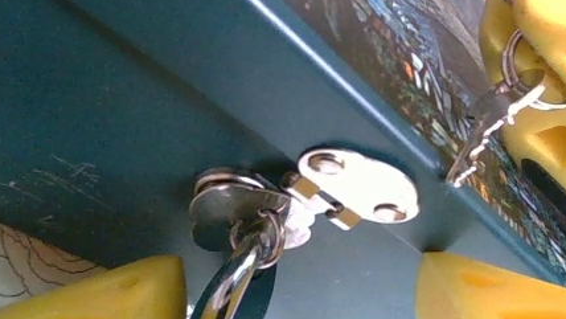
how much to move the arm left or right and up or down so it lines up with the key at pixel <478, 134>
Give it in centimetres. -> right 2.7 centimetres / up 3.1 centimetres
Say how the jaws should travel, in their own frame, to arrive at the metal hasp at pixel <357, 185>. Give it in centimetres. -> right 0.8 centimetres / up 2.8 centimetres / back 1.0 centimetres
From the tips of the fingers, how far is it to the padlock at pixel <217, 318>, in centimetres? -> ~1.9 centimetres
